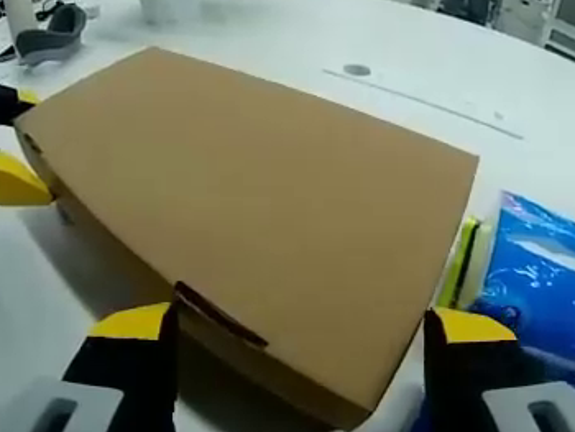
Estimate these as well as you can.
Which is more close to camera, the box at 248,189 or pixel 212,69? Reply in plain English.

Looking at the box at 248,189 and pixel 212,69, the camera sits closer to the box at 248,189.

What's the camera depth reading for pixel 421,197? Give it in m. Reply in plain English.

The distance between the lens and pixel 421,197 is 0.145 m.

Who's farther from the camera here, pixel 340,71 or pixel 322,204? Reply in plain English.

Between pixel 340,71 and pixel 322,204, the object deeper in the scene is pixel 340,71.

